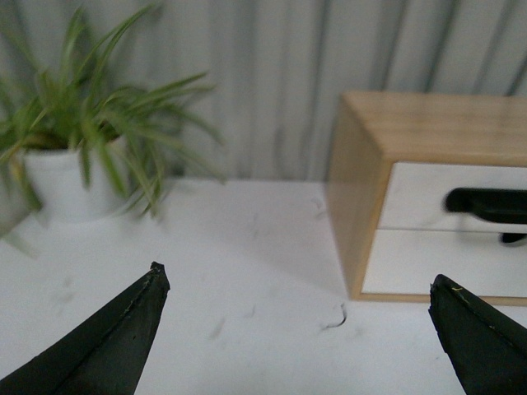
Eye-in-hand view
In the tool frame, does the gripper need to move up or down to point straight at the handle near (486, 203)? Down
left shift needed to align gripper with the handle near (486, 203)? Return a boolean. False
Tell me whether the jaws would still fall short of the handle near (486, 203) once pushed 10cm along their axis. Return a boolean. True
